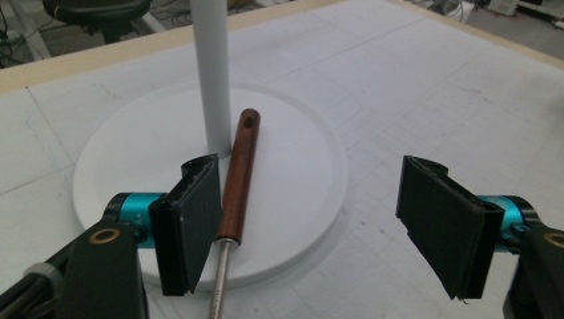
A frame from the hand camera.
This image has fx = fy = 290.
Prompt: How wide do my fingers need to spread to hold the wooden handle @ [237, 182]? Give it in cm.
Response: 1.6 centimeters

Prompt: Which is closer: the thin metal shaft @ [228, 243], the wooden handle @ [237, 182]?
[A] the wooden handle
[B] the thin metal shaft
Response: [B] the thin metal shaft

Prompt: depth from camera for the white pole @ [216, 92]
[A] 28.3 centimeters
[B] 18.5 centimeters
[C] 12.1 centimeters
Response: [B] 18.5 centimeters

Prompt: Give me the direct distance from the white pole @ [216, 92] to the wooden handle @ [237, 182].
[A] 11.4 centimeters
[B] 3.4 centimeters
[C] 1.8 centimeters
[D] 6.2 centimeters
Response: [D] 6.2 centimeters

